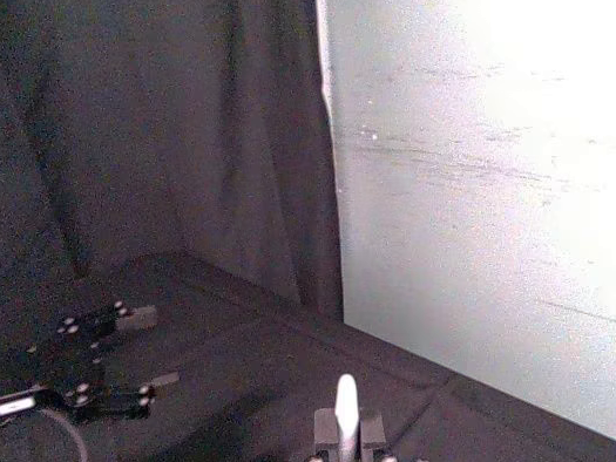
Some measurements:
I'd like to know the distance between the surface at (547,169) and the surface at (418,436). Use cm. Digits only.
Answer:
44.3
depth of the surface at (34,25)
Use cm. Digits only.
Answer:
66.9
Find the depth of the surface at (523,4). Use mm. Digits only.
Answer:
615
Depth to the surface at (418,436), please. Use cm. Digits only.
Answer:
41.1
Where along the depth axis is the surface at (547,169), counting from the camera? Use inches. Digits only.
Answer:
25.9
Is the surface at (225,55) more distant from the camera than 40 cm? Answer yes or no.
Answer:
Yes
